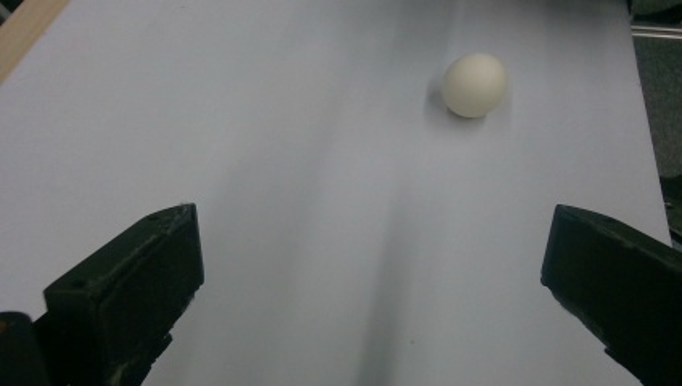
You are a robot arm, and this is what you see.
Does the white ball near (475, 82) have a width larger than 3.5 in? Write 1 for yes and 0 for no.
0
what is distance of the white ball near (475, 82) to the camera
8.3 in
